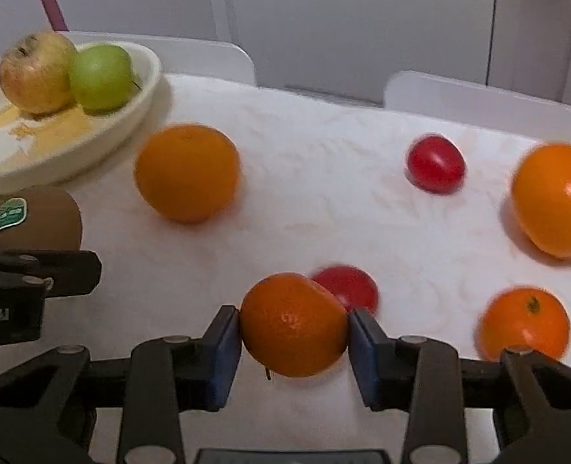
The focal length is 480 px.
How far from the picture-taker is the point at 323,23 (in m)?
1.222

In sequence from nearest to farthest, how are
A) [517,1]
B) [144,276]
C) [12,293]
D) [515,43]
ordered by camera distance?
[12,293]
[144,276]
[517,1]
[515,43]

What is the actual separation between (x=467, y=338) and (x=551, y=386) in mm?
120

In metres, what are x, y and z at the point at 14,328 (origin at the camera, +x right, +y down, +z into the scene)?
(-0.076, 0.028, 0.120)

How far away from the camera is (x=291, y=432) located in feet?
0.570

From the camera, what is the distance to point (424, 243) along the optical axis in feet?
0.774

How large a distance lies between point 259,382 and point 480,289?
0.108 m

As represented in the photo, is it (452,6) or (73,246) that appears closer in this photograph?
(73,246)

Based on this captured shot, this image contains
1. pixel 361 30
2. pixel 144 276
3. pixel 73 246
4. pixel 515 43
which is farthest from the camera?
pixel 361 30

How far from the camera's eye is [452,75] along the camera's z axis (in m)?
1.143

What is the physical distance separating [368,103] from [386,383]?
131.8 centimetres

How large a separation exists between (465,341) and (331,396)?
0.062 meters

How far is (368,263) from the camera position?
23.1 centimetres

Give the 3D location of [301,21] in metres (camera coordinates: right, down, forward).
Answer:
(0.042, -0.577, 1.249)

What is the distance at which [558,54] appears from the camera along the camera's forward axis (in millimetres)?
951

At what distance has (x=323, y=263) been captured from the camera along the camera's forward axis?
0.233m

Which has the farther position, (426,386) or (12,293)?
(12,293)

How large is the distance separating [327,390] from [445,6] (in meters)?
1.089

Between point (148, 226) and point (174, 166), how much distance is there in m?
0.044

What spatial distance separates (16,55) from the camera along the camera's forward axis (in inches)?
12.99

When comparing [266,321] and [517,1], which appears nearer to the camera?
[266,321]

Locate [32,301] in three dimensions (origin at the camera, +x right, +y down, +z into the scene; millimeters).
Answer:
(-73, 21, 125)

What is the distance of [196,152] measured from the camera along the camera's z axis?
242 mm
